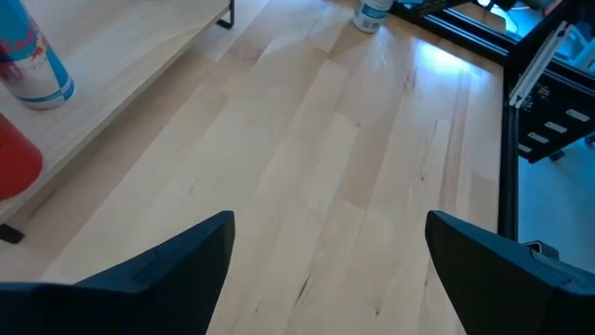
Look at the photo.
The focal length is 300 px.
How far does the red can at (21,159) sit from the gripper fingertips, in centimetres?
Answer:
roughly 28.8cm
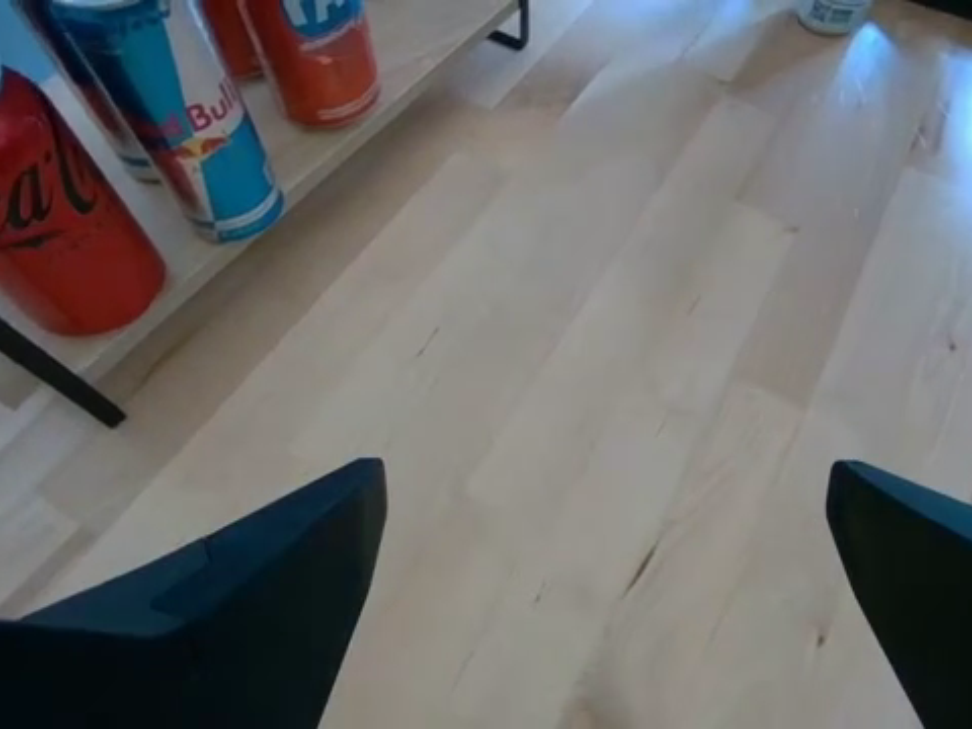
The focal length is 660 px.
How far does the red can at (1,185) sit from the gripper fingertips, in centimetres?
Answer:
roughly 26.6cm
